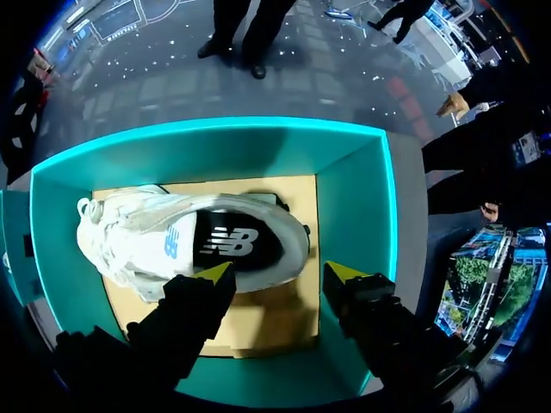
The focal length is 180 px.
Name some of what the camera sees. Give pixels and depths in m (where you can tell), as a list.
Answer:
- pale beige lace-up sneaker (146, 241)
- teal cardboard shoebox (354, 216): 0.156 m

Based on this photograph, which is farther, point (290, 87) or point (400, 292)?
point (290, 87)

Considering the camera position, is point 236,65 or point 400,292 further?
point 236,65

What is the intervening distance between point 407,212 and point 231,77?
3.798 feet

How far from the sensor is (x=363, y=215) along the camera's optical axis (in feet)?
0.468

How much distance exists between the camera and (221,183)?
21.8cm

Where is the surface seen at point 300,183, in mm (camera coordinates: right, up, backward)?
(28, 19, -238)

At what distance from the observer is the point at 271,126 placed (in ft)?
0.322

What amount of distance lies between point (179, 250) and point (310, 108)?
114.6cm

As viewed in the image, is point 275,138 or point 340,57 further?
point 340,57

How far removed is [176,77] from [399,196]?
4.310 feet

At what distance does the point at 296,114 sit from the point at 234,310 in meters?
1.070

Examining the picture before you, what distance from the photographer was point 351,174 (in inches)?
6.18

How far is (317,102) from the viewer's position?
106.6cm

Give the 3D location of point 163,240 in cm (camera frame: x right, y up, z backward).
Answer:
(-8.9, -3.3, -11.7)

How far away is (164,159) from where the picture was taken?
123mm

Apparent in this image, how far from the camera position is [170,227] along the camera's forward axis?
4.76 inches

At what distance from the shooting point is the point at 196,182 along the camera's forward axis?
0.212m
